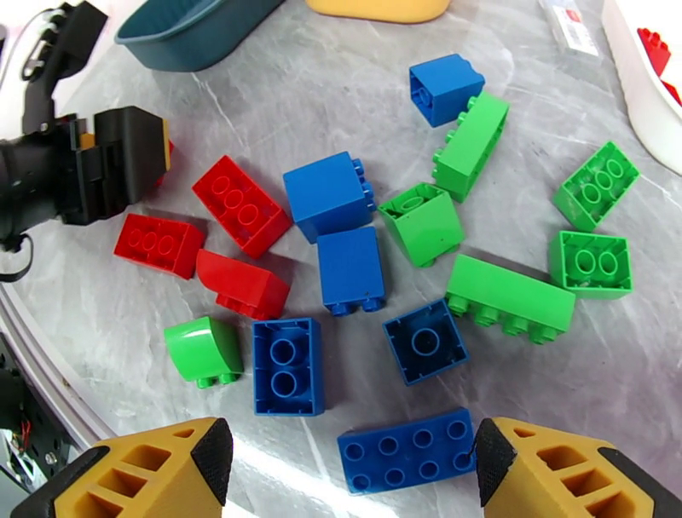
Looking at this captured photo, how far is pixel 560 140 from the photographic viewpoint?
0.669ft

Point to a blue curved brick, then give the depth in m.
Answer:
[407,448], 0.146 m

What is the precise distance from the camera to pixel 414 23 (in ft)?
0.859

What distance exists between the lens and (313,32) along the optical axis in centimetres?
27.7

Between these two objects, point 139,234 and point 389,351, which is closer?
point 389,351

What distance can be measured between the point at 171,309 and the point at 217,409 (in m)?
0.072

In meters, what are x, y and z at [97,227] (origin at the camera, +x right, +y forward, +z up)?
(-0.216, 0.249, 0.029)

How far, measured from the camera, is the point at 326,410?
0.177m

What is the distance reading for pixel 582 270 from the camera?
156 mm

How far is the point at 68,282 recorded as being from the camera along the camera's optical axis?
23.9 cm

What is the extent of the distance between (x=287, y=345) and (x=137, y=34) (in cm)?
38.7

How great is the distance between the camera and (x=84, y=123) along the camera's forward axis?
0.144 m

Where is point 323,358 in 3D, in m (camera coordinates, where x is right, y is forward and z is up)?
(-0.014, 0.187, -0.051)

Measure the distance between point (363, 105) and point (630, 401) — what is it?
0.263 meters

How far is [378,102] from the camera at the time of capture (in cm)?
23.6

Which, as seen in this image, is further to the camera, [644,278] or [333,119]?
[333,119]

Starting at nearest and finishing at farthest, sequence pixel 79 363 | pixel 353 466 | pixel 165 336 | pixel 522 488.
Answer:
pixel 522 488 < pixel 353 466 < pixel 165 336 < pixel 79 363

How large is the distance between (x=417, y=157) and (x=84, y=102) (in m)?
0.436
